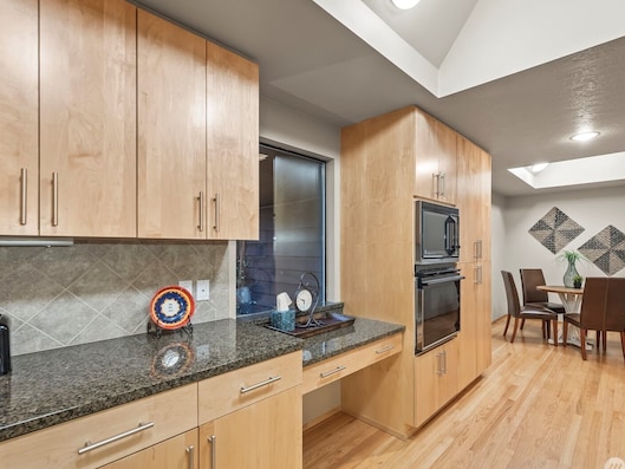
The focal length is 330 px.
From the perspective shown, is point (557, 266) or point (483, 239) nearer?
point (483, 239)

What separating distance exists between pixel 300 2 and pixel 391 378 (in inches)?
91.4

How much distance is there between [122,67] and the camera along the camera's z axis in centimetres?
137

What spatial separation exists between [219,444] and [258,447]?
0.19m

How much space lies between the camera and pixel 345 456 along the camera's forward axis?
7.07ft

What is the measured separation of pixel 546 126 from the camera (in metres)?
2.60

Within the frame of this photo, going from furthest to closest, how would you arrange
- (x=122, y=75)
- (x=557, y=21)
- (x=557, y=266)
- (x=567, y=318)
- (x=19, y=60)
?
(x=557, y=266)
(x=567, y=318)
(x=557, y=21)
(x=122, y=75)
(x=19, y=60)

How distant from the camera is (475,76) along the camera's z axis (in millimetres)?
1946

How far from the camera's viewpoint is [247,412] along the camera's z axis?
1.36 metres

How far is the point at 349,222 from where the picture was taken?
2657mm

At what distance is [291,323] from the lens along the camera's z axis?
203 centimetres

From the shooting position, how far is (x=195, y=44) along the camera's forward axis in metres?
1.56

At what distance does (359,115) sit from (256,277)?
1419 mm

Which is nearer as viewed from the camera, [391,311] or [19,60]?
[19,60]

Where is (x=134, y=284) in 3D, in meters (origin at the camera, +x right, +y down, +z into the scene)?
(-0.88, 0.25, 1.72)

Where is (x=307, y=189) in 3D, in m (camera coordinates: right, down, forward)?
(-0.03, -0.37, 2.75)

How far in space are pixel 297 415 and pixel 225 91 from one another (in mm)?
1572

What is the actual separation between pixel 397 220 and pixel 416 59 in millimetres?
1016

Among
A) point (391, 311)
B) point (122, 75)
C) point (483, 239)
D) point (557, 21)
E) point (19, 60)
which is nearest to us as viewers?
point (19, 60)

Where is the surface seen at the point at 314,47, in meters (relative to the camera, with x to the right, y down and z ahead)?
(0.02, -0.93, 1.66)

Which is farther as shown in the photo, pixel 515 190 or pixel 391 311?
pixel 515 190

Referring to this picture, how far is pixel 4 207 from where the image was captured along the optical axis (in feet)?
3.71

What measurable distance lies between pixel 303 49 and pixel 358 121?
1009 mm
